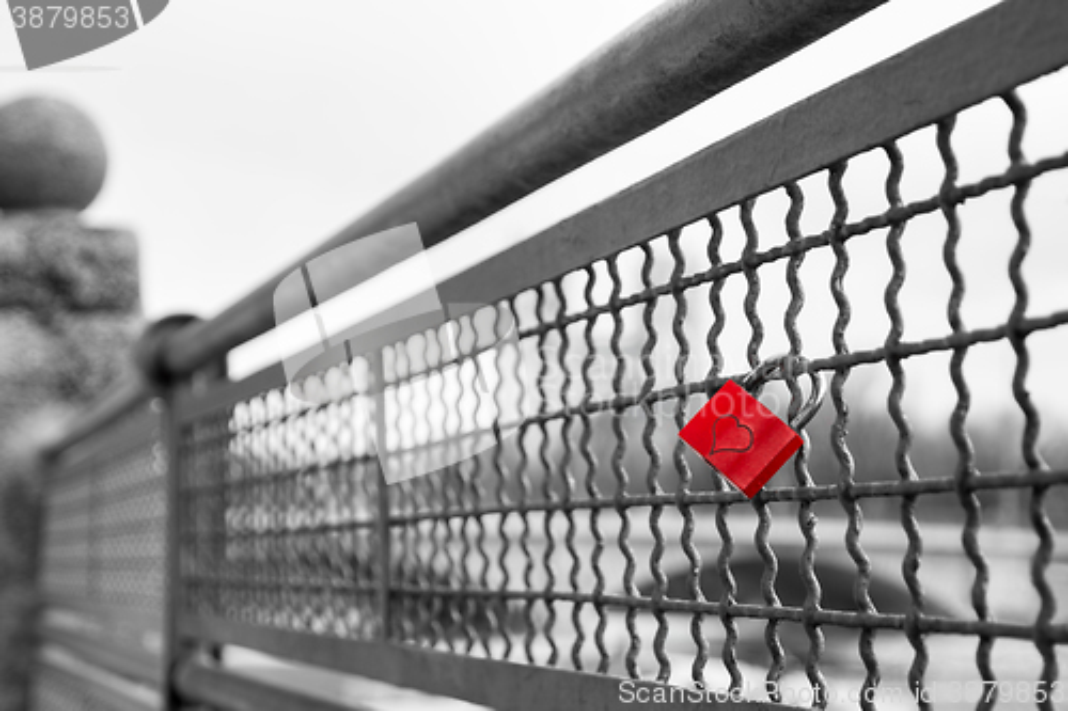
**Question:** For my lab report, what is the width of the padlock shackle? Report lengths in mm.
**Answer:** 29 millimeters

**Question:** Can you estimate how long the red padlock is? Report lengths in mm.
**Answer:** 60 millimeters

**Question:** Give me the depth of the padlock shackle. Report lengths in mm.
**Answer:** 792 millimeters

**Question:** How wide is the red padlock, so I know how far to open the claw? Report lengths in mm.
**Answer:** 42 millimeters

